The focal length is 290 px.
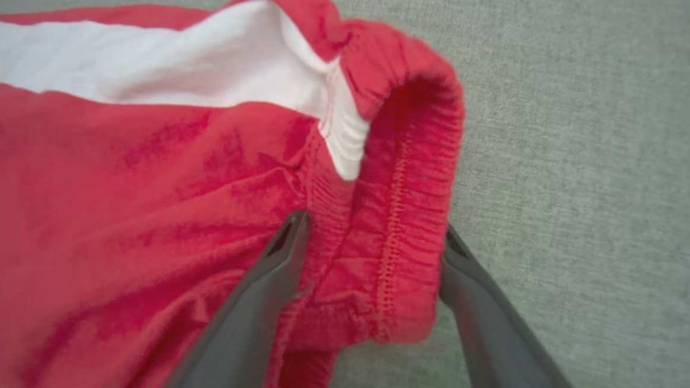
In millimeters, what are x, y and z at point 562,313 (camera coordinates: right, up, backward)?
(70, -38, -89)

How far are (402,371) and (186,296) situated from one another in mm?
75

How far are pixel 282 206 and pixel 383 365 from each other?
0.204 ft

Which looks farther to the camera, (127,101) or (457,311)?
(127,101)

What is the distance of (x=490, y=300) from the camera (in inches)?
2.66

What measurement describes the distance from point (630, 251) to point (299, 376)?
0.12 meters

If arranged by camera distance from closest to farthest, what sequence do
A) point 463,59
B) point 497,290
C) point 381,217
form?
1. point 497,290
2. point 381,217
3. point 463,59

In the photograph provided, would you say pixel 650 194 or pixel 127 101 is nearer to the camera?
pixel 650 194

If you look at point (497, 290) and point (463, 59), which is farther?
point (463, 59)

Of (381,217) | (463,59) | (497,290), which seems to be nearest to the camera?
(497,290)

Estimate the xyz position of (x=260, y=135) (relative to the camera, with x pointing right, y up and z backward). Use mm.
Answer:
(-28, 20, -100)

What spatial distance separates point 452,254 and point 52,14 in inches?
8.10

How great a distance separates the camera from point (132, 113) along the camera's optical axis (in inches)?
4.33

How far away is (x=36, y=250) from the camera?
0.361 ft

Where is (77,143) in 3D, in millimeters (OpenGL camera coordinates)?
(-104, 20, -113)

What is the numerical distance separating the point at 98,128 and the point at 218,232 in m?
0.07

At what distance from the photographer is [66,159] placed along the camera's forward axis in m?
0.11

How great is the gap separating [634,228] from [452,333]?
7.0cm

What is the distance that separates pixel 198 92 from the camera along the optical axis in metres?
0.11

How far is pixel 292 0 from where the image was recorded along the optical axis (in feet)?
0.27

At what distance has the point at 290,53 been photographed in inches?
3.60

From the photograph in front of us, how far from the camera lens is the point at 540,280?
92mm

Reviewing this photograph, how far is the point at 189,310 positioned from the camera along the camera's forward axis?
96 mm
